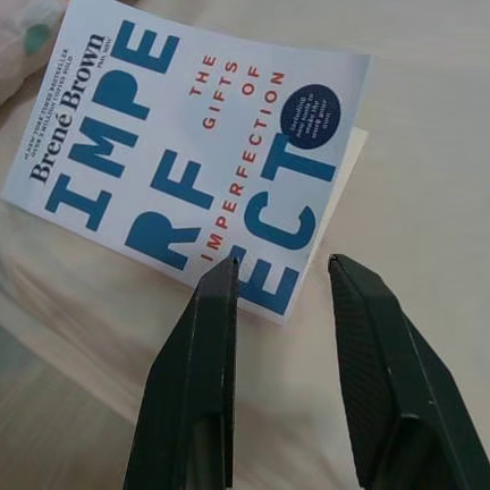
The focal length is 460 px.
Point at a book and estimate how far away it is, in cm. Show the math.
Location: (185, 146)
Endpoints: (147, 264), (228, 37)
Size in pixels = √((228 − 147)² + (264 − 37)²) = 241 px
Real size ≈ 13.5 cm
Depth = focal length × real size ÷ size in pixels = 460 × 13.5 ÷ 241 = 25.8 cm
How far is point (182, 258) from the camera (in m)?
0.249
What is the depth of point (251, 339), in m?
0.236
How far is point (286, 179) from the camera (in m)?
0.237
